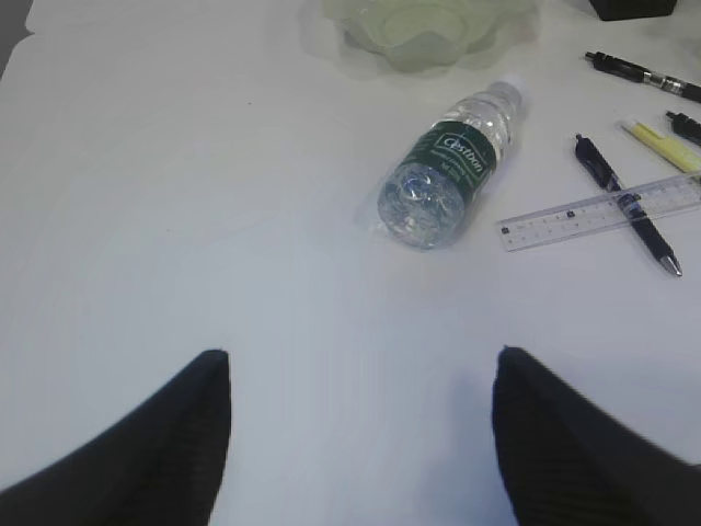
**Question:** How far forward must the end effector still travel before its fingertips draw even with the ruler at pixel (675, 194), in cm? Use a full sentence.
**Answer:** In the pointing direction, the distance still to close between the jaws and the ruler at pixel (675, 194) is 30.2 centimetres.

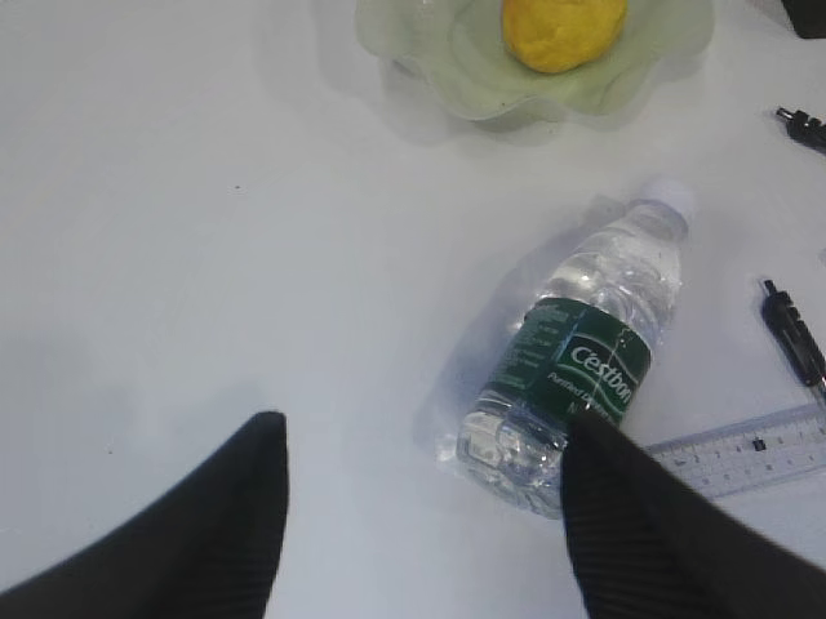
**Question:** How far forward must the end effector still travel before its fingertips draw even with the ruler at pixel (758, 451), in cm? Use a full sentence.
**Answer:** In the pointing direction, the distance still to close between the jaws and the ruler at pixel (758, 451) is 16.0 centimetres.

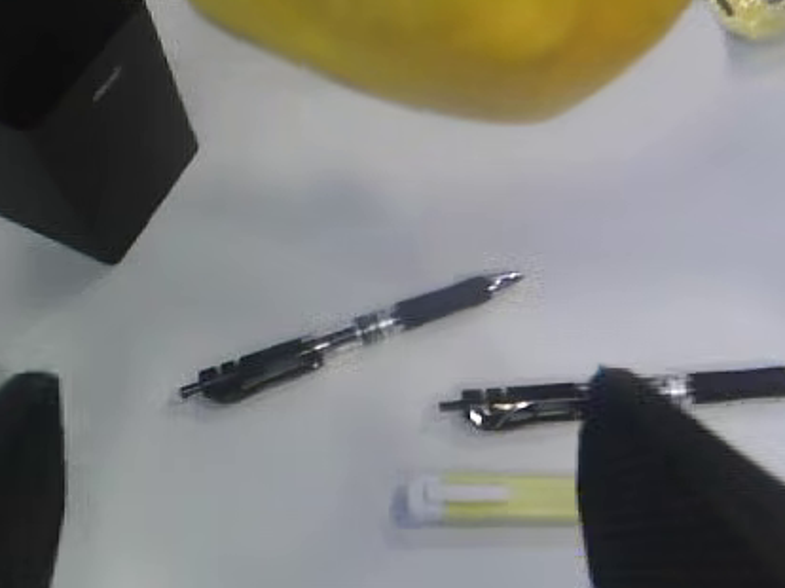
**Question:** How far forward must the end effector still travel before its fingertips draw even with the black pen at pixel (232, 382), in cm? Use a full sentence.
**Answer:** In the pointing direction, the distance still to close between the jaws and the black pen at pixel (232, 382) is 21.6 centimetres.

